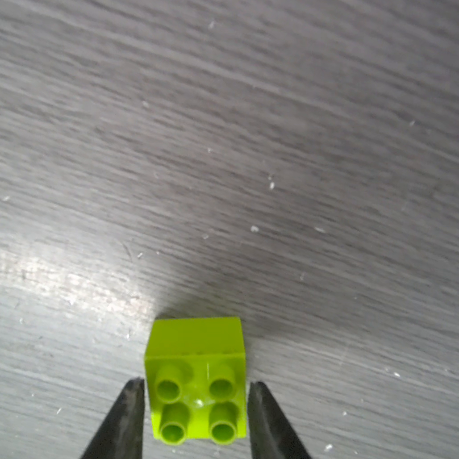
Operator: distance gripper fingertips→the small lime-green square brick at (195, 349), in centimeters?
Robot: 1.7
